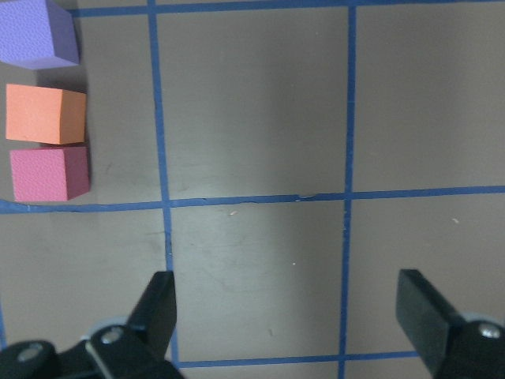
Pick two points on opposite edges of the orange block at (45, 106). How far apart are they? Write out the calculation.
Actual size: about 6.1 cm
Edges: (42, 142), (48, 87)
Apparent size = sqrt((48 - 42)^2 + (142 - 87)^2) = 55 px
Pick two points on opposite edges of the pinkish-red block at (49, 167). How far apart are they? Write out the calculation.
Actual size: about 6.2 cm
Edges: (48, 147), (51, 201)
Apparent size = sqrt((51 - 48)^2 + (201 - 147)^2) = 54 px
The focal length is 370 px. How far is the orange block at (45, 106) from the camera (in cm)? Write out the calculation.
Distance = focal length * actual size / apparent size = 370 * 6.1 / 55 = 41.0 cm
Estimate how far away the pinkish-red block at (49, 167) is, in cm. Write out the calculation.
Distance = focal length * actual size / apparent size = 370 * 6.2 / 54 = 42.5 cm
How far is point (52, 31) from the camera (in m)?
0.39
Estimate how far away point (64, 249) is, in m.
0.50
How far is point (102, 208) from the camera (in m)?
0.49
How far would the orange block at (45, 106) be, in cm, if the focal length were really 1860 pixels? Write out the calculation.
Distance = focal length * actual size / apparent size = 1860 * 6.1 / 55 = 206.3 cm
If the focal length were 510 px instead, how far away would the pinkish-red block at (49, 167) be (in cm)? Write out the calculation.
Distance = focal length * actual size / apparent size = 510 * 6.2 / 54 = 58.6 cm
